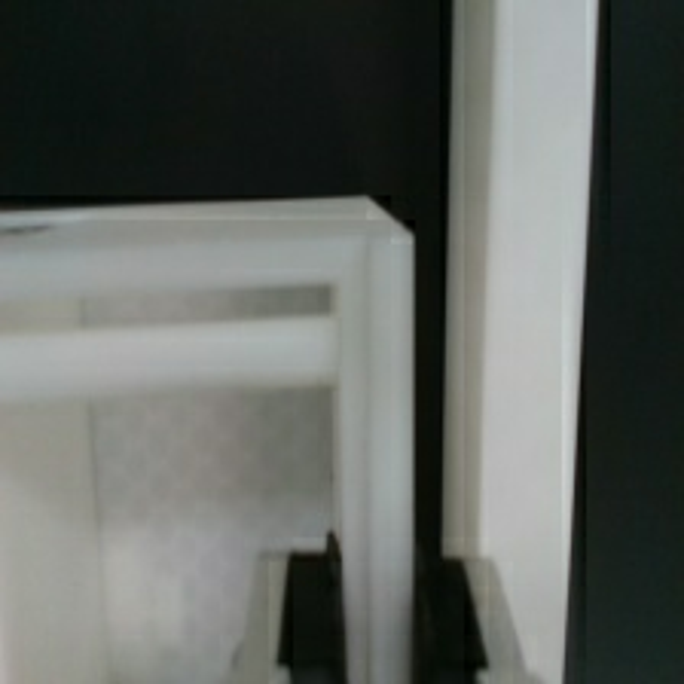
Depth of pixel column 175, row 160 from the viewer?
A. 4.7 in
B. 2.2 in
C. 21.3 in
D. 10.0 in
A
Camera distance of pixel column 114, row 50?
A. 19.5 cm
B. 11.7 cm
B
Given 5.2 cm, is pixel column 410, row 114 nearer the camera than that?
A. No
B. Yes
A
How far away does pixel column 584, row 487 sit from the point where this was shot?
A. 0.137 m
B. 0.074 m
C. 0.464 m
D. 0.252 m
A
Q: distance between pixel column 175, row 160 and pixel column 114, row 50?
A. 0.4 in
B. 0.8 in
B
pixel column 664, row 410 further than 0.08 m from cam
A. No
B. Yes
B
